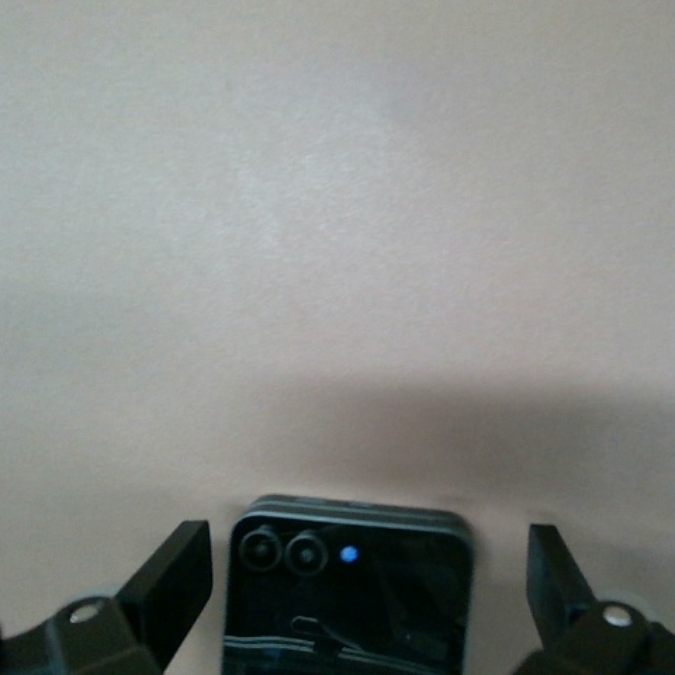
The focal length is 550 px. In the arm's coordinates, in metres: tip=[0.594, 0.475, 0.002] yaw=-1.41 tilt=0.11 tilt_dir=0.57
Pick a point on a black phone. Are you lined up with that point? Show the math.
Black phone: at (348, 592)
Where the gripper would land: (374, 537)
Offset right in the image ≈ -0.006 m
Offset up in the image ≈ -0.013 m
Image right, in the arm's axes = (cos(yaw), sin(yaw)) = (cos(-1.41), sin(-1.41)) = (0.160, -0.987)
Image up, in the arm's axes = (-sin(yaw), cos(yaw)) = (0.987, 0.160)
Move = offset right · image right + offset up · image up = -0.006 · (0.160, -0.987) + (-0.013) · (0.987, 0.160) = (-0.014, 0.004) m
Goal = tip + move = (0.594, 0.475) + (-0.014, 0.004) = (0.580, 0.479) m
Length of the move = √((-0.014)² + 0.004²) = 0.015 m
Lined up (within 0.02 m)? 0.015 < 0.02, so yes
